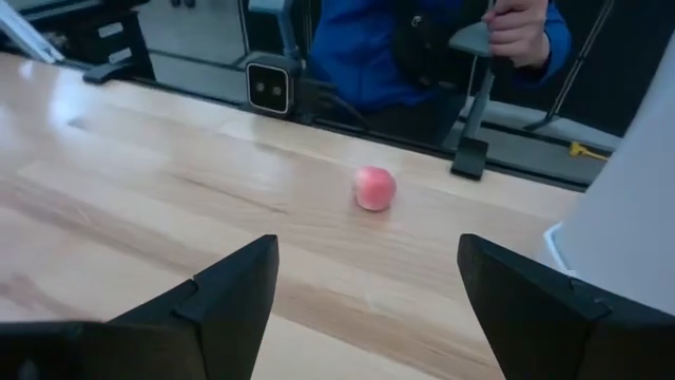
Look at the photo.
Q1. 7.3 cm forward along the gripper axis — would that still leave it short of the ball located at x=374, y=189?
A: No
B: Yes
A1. B: Yes

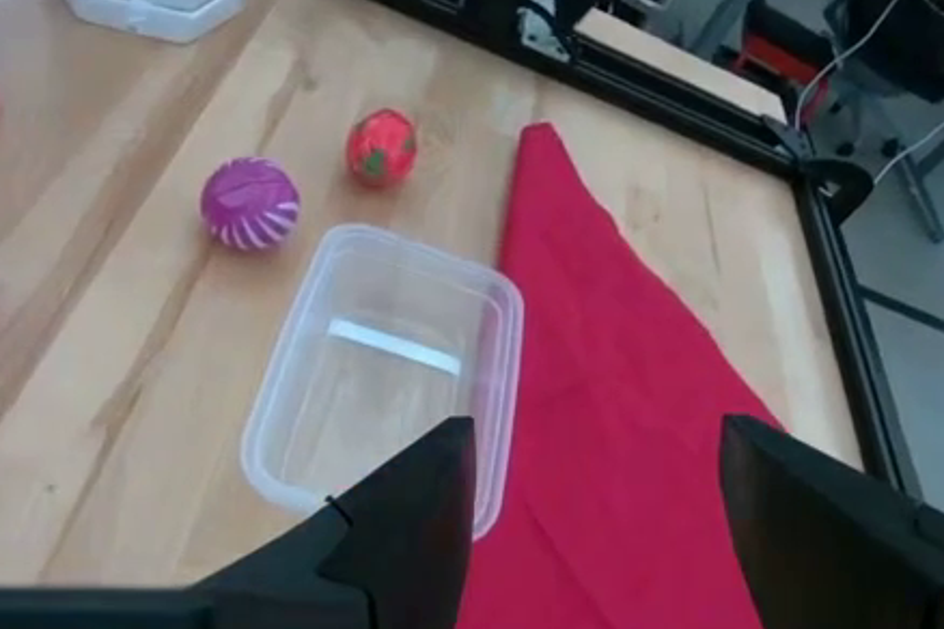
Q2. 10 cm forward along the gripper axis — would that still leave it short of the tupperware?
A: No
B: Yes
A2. B: Yes

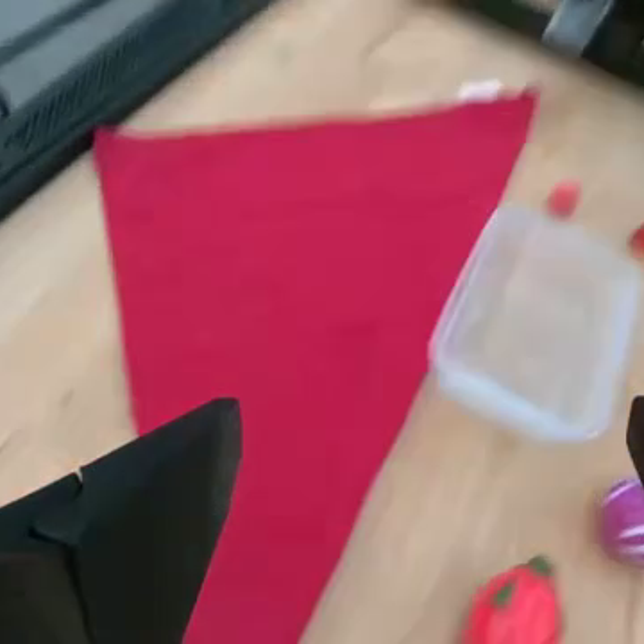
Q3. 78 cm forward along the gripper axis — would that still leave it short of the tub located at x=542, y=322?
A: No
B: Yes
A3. A: No

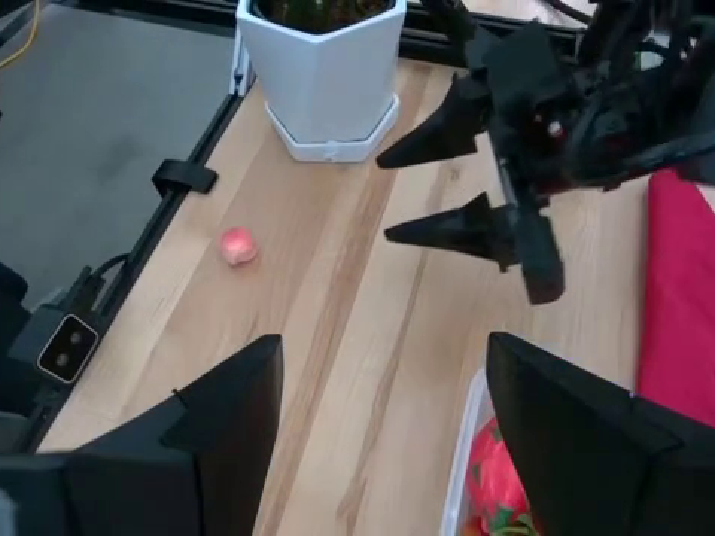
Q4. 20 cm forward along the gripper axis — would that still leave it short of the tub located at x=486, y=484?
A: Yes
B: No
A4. B: No

